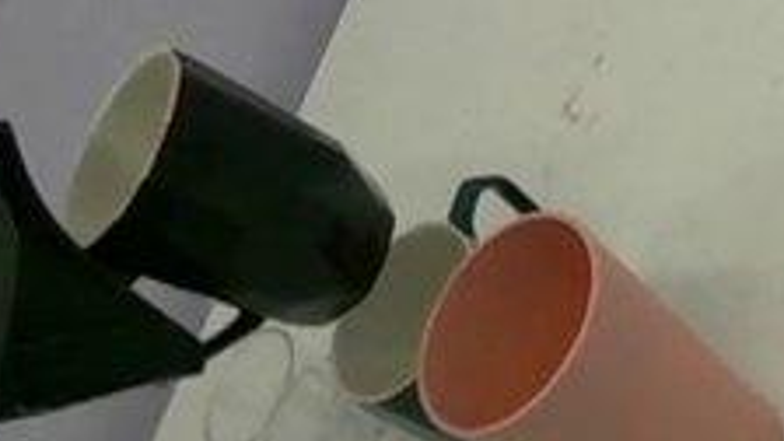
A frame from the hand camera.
Operator: Along the camera's left-right direction, which way would the pink cup at (589, 425) have to move to get closer to the black cup at (208, 190): right or left?
Robot: left
Operator: If something is placed just left of the pink cup at (589, 425) in the picture, is it on the side of the pink cup at (589, 425) that faces the black cup at (208, 190)?
Robot: yes
Operator: Using the usual image convention with the origin at the top-left corner, which has a smaller row index: the pink cup at (589, 425) or the black cup at (208, 190)?
Robot: the black cup
